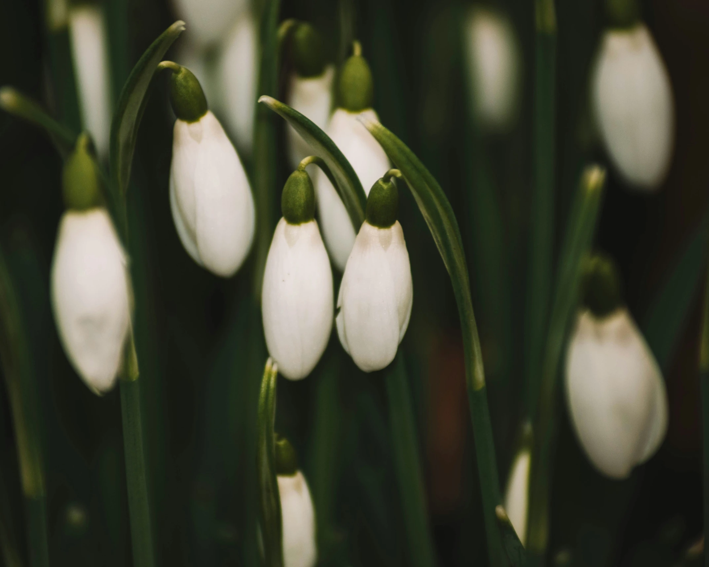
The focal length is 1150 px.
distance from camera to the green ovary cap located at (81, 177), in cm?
11.4 cm.
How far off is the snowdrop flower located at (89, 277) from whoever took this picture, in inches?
4.4 in.
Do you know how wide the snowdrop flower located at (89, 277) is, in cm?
0.8 cm.
